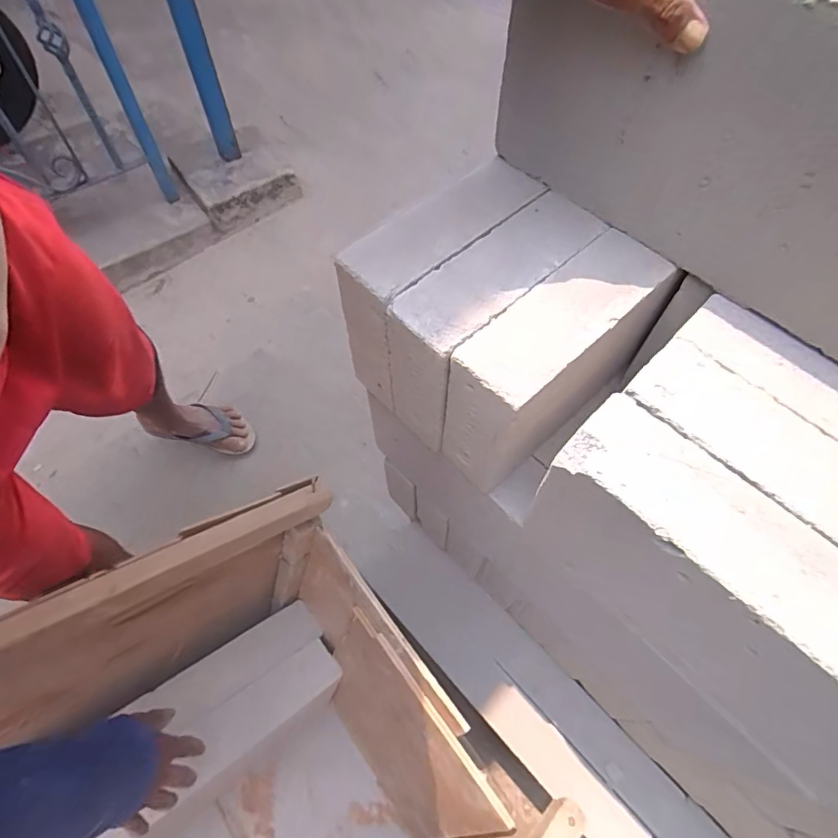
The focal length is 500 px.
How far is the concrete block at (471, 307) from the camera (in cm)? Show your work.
Endpoints: (554, 194), (391, 410)
Actual size ~ 28.9 cm
Apparent size = sqrt((554 - 391)**2 + (410 - 194)**2) = 271 px
Depth = focal length * actual size / apparent size = 500 * 28.9 / 271 = 53.3 cm
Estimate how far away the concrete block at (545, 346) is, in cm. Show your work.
Endpoints: (442, 450), (653, 252)
Actual size ~ 29.5 cm
Apparent size = sqrt((653 - 442)**2 + (450 - 252)**2) = 289 px
Depth = focal length * actual size / apparent size = 500 * 29.5 / 289 = 51.0 cm
